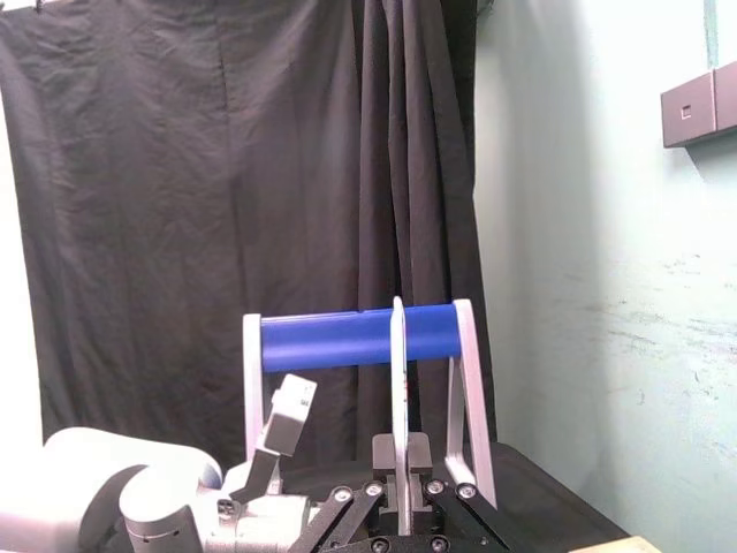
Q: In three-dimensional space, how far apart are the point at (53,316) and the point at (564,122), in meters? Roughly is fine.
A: That's roughly 1.48 m.
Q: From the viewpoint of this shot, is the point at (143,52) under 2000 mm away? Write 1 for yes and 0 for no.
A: 1
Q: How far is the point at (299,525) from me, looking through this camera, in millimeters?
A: 357 mm, roughly.
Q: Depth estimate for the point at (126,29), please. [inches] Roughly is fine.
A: The point at (126,29) sits about 50 in away.
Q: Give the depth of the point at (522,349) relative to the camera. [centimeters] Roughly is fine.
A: 125 cm, roughly.
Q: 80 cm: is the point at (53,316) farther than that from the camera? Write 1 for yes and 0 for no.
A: 1
